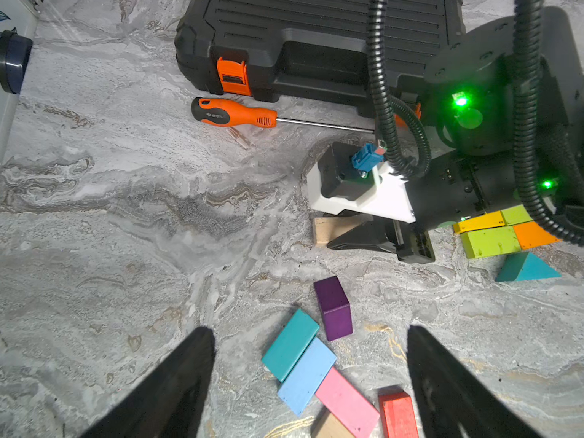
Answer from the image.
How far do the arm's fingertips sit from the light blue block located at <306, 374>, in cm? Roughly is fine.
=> 20
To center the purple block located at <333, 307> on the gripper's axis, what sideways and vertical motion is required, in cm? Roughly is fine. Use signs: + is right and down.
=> 2, 13
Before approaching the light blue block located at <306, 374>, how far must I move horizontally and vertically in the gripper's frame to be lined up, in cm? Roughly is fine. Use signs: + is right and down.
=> -1, 17
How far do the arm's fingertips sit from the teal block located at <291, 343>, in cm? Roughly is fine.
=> 19
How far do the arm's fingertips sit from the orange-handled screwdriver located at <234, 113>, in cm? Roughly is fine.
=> 30
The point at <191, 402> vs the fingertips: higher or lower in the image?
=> lower
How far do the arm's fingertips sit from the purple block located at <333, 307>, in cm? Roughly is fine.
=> 18
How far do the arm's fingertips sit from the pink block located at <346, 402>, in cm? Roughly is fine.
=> 21
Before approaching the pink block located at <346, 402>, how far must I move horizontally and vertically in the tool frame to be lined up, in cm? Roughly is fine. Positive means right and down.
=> 3, 19
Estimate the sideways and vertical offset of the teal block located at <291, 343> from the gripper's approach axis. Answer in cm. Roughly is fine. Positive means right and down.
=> -2, 16
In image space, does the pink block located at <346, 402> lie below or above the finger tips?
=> below
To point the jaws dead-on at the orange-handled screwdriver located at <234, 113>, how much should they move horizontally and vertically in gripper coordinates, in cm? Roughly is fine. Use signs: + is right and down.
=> -10, -3
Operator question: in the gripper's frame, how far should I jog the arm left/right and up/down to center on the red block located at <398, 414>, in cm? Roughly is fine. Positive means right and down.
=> 8, 20
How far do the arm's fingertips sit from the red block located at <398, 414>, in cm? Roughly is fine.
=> 23
